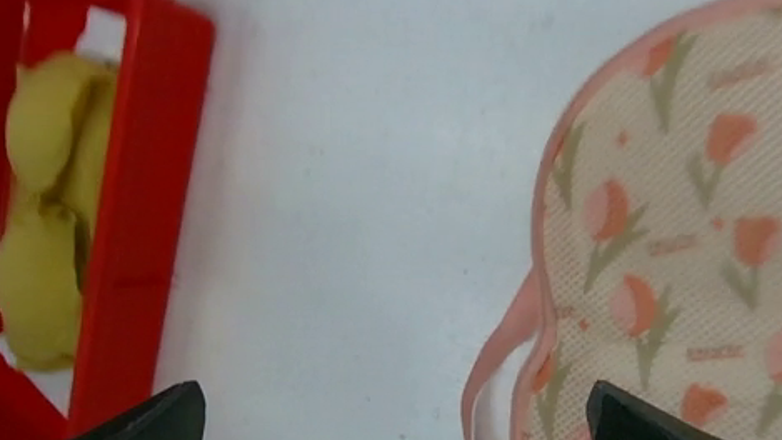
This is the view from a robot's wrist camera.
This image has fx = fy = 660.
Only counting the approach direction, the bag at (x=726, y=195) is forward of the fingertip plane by 0.13 meters.
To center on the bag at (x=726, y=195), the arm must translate right.
